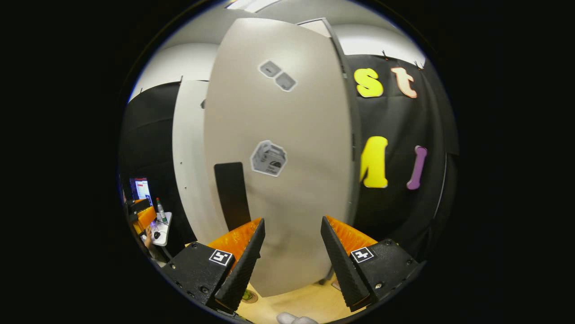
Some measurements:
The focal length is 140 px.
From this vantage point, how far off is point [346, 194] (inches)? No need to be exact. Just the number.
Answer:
10
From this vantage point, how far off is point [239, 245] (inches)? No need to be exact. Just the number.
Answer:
4
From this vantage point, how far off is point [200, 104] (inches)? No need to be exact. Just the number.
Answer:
14
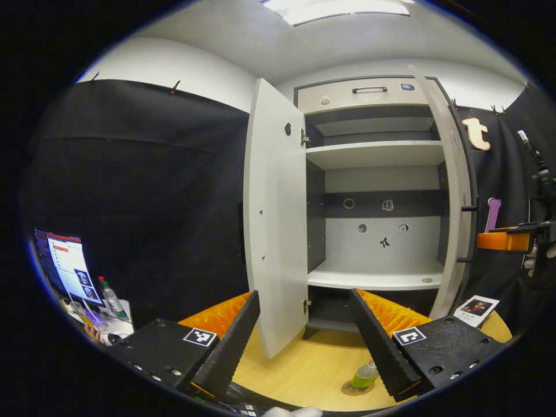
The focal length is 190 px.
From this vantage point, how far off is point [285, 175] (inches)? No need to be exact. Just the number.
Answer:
17
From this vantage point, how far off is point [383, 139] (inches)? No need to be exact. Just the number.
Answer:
24
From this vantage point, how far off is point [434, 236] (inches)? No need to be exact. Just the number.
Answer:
21
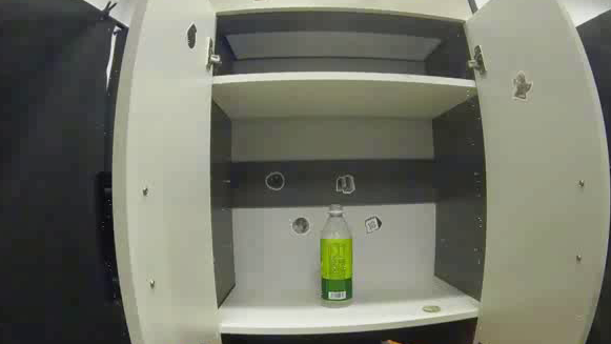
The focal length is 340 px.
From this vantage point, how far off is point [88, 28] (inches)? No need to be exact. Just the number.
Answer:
34
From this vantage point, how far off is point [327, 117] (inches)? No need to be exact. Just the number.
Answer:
31
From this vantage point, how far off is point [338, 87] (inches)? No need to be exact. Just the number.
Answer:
22
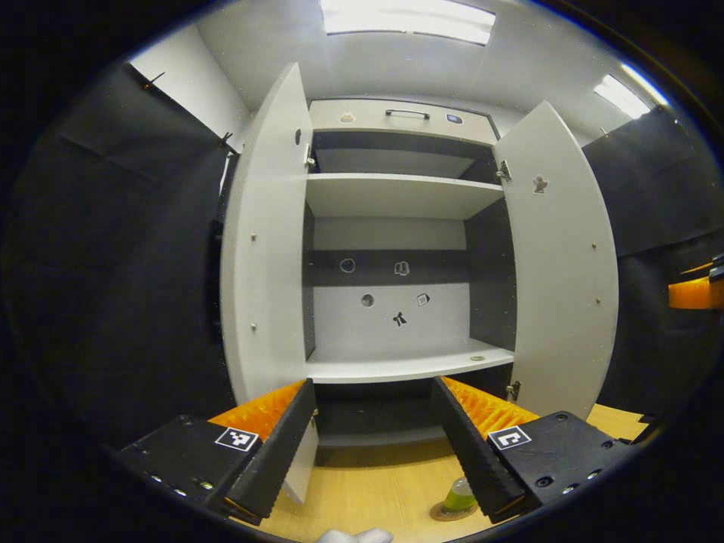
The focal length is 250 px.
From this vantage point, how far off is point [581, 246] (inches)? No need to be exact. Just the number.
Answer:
11
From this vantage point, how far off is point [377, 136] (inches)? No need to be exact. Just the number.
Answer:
19
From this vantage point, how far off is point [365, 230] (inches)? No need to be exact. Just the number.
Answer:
28
